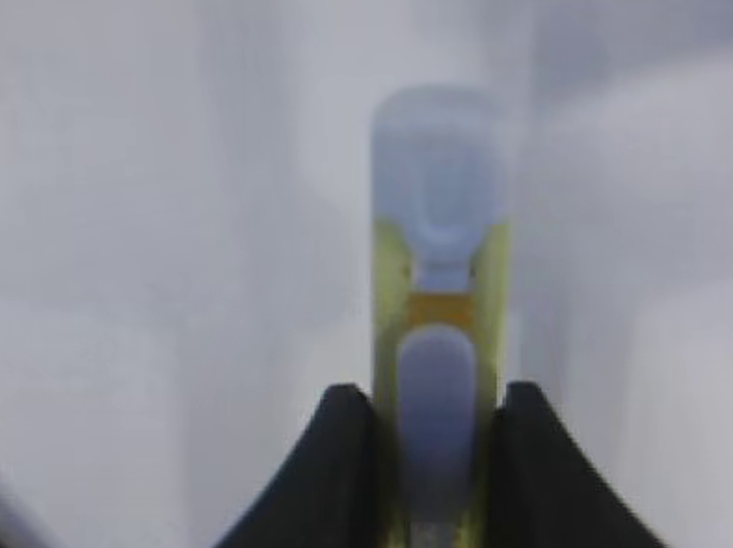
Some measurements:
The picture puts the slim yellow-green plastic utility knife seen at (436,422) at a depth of 106mm.
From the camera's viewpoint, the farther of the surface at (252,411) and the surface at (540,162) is the surface at (252,411).
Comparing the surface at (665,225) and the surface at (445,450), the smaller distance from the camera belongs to the surface at (445,450).
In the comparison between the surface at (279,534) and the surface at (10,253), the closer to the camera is the surface at (279,534).
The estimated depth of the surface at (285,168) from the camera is 131mm.
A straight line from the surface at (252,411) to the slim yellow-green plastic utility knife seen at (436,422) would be 58mm long.
